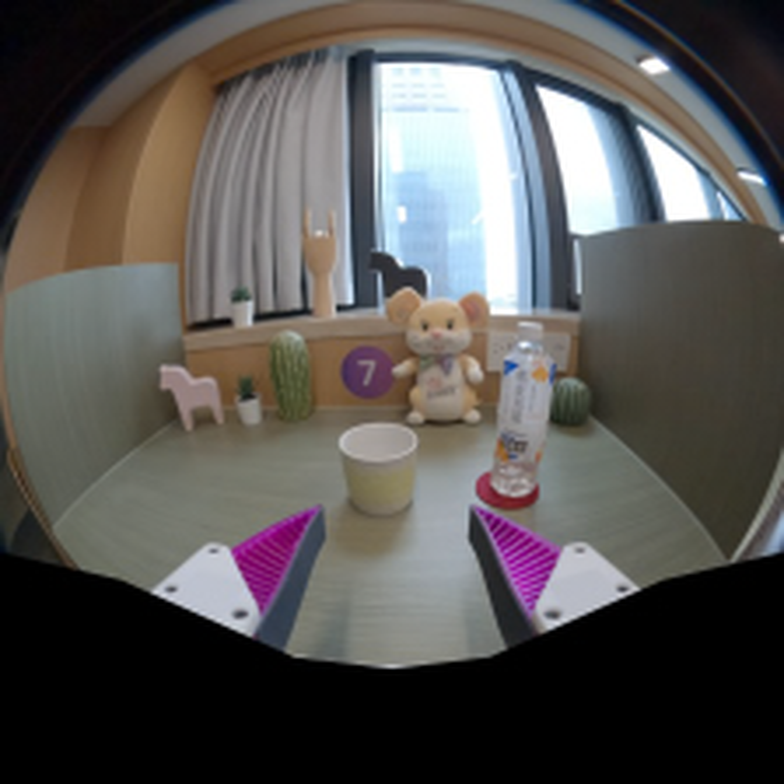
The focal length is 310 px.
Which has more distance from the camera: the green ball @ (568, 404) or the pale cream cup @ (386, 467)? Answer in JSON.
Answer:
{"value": "green ball"}
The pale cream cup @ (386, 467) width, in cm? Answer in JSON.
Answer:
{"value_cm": 8}
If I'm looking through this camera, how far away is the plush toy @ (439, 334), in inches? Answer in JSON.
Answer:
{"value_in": 21}
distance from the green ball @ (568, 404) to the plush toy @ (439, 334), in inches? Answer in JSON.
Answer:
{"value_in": 12}
